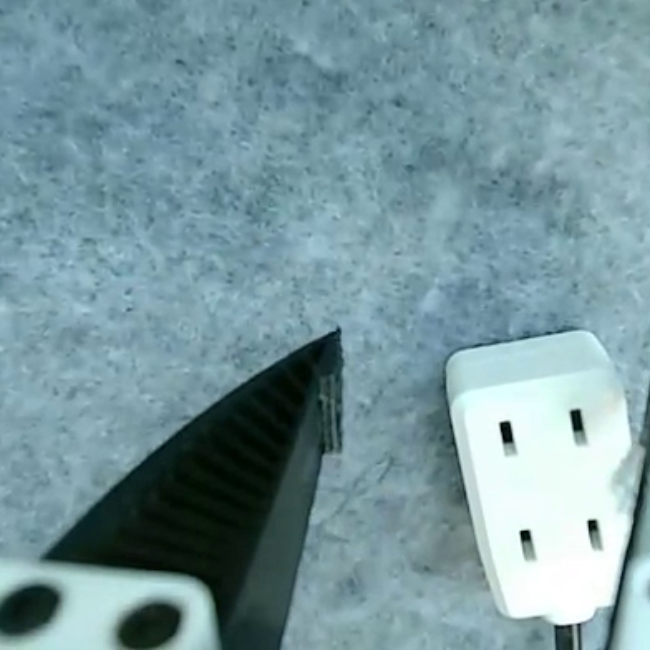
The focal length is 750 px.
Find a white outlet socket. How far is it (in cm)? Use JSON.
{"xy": [541, 468], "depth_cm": 12.8}
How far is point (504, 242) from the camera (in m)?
0.14
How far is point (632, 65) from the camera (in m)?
0.13
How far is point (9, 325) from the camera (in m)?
0.14
